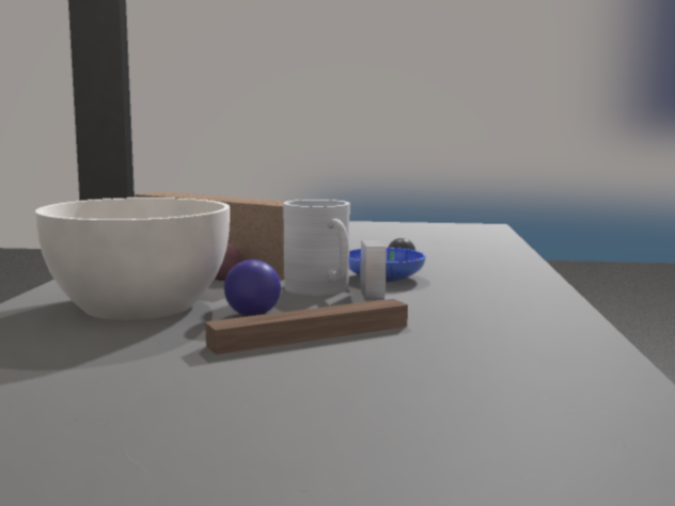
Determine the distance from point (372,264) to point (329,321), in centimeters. 15.5
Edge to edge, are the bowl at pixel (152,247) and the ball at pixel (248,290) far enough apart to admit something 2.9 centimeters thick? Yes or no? No
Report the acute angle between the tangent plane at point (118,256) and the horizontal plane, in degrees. 80
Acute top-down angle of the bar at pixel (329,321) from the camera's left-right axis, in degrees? 27
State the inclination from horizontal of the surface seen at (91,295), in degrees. 59
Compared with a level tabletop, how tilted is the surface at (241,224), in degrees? 90
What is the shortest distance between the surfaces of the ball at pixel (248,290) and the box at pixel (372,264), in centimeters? 10.8
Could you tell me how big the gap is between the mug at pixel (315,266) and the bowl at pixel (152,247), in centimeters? 7.1
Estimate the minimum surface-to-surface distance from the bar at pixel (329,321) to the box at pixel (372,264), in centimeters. 8.5
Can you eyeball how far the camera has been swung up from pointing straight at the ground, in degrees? 80
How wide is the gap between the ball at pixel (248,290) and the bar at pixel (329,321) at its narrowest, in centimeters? 4.7
